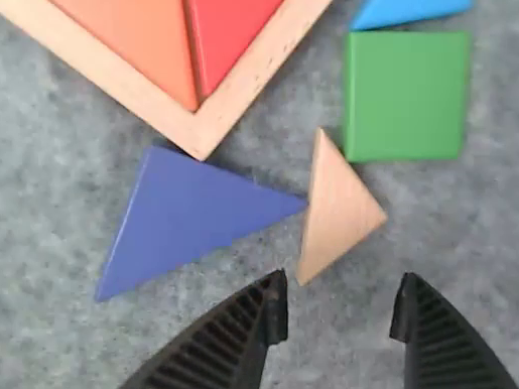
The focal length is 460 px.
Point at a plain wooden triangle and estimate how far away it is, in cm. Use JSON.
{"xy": [333, 208], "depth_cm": 14.1}
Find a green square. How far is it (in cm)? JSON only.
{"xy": [406, 95], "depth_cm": 13.3}
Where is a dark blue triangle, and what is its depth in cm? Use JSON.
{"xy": [192, 219], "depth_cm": 13.3}
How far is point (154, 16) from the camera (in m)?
0.115
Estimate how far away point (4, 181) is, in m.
0.128
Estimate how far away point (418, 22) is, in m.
0.136
